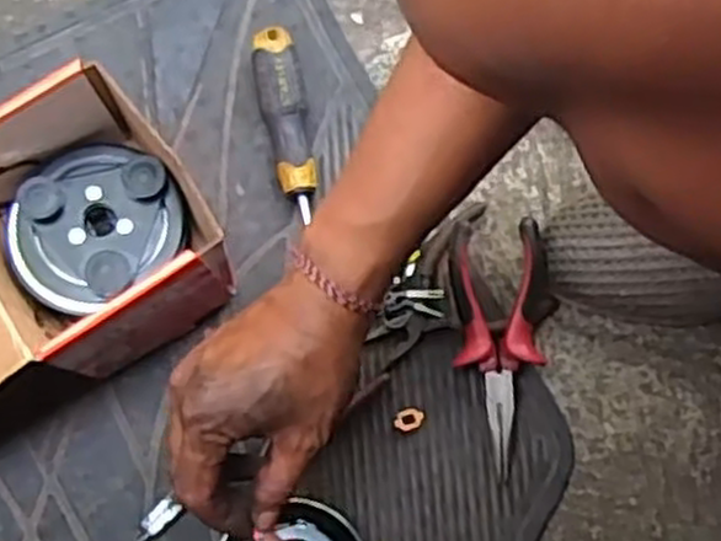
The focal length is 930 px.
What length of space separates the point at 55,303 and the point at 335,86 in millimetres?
245

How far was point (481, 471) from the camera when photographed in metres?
0.585

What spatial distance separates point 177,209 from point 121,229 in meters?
0.038

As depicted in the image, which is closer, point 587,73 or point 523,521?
point 587,73

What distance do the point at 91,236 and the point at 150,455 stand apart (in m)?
0.143

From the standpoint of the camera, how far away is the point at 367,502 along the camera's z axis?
22.77 inches

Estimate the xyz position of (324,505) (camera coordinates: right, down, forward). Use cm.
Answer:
(-2.3, 14.4, 56.1)

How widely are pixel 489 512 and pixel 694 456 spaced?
13.0 cm

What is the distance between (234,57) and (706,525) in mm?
434

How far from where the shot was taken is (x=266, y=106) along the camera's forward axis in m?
0.617

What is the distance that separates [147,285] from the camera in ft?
1.616

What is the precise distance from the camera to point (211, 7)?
2.141ft

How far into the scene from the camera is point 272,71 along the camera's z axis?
0.614m

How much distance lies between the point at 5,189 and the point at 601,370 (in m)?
0.401

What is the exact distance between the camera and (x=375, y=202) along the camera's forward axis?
1.361 feet

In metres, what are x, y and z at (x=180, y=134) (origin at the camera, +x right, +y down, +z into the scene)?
(-0.124, -0.092, 0.632)

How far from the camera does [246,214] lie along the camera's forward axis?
0.619 m

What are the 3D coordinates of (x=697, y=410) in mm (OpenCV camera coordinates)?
(207, 87, 588)

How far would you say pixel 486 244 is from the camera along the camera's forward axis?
24.45 inches
